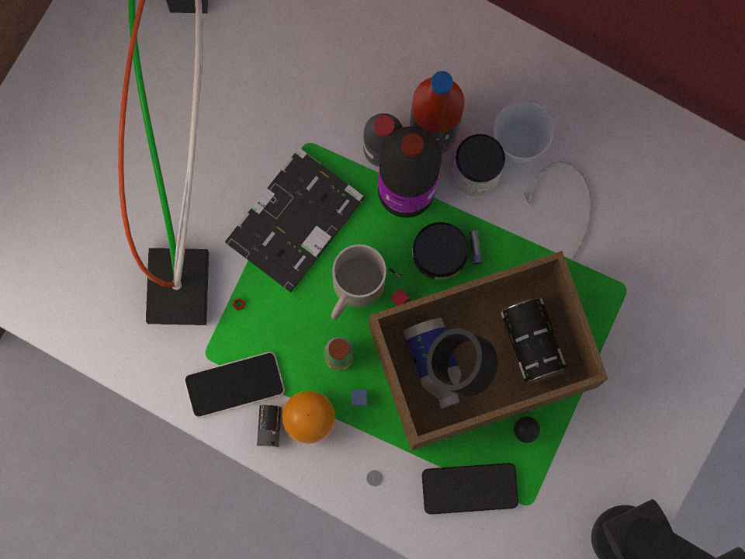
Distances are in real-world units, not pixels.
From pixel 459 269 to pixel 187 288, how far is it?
0.412m

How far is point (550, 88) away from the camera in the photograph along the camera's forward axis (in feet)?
9.983

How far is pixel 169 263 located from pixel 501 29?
2.084 ft

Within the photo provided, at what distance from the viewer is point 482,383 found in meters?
2.841

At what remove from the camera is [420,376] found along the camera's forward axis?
9.600ft

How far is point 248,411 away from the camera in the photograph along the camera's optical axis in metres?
2.958

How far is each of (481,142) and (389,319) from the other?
0.297m

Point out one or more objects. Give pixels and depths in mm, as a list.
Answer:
- cup (523, 130): 3027 mm
- can (533, 340): 2910 mm

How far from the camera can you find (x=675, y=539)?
254.3cm

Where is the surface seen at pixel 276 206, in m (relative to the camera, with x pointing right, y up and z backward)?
(-0.147, 0.111, -2.996)

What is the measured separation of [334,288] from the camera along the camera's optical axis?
2960 mm

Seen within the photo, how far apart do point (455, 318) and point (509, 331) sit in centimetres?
9.3

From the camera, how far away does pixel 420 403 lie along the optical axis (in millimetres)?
2959

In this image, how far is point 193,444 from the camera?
12.723 ft

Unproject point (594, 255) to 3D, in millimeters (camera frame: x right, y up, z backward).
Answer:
(340, 38, -3002)
